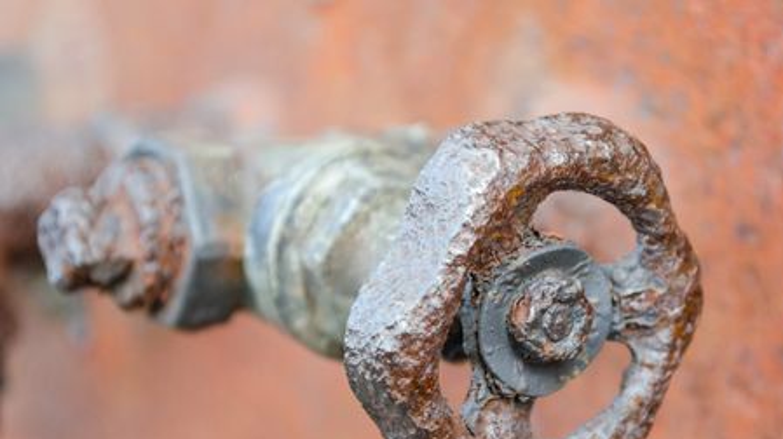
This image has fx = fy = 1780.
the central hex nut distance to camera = 25.0 centimeters
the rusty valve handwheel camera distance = 24.8 centimeters
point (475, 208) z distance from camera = 24.1 centimeters
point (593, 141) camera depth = 25.1 centimeters
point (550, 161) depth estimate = 24.6 centimeters
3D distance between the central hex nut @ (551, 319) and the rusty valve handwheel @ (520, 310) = 0.5 centimeters
